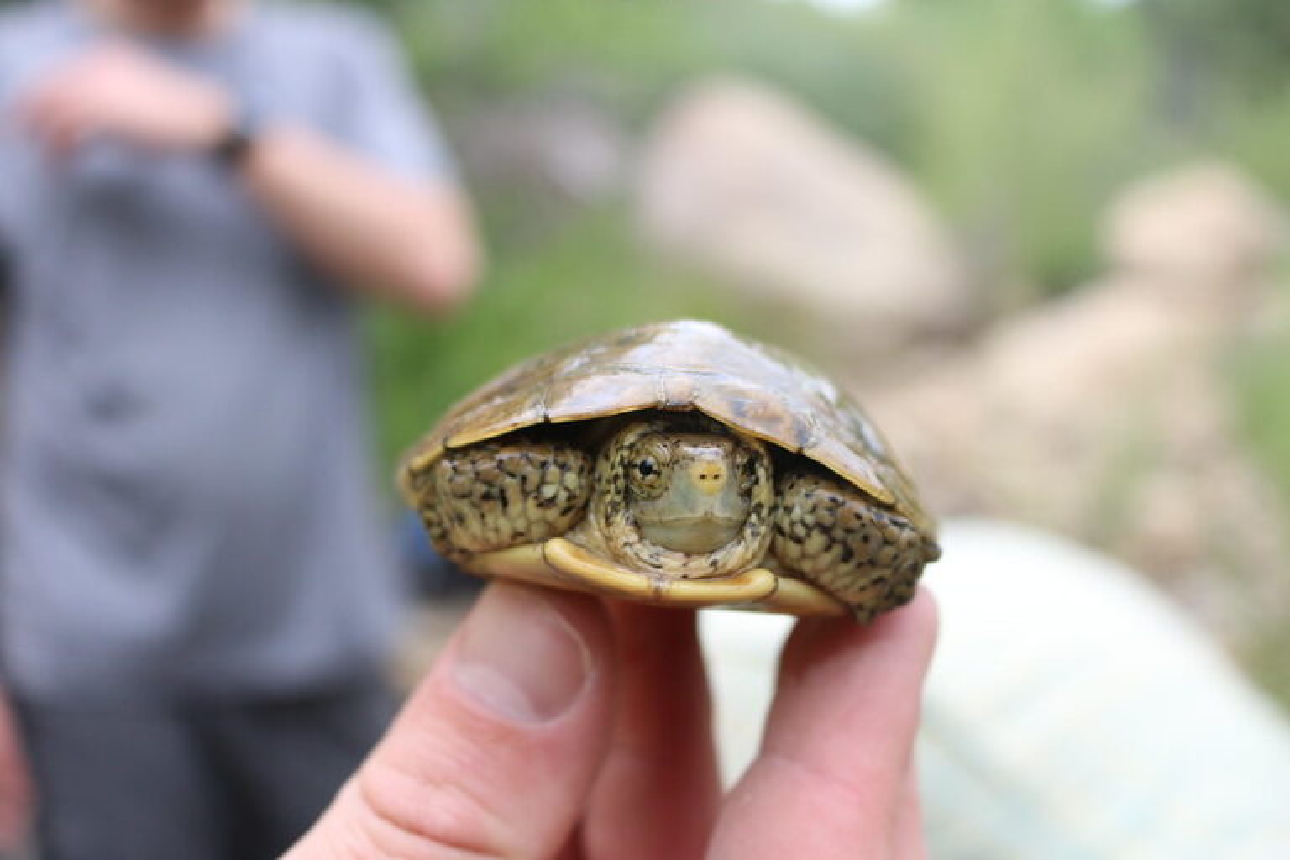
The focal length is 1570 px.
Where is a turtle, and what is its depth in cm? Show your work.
Position in the image: (674, 481)
Edges: (412, 450), (931, 521)
Size in the image = √((931 - 412)² + (521 - 450)²) = 524 px
Physical size ≈ 7.1 cm
Depth = focal length · physical size / size in the image = 1570 · 7.1 / 524 = 21.3 cm
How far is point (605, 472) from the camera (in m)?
0.217
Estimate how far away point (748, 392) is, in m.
0.209
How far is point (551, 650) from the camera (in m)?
0.216
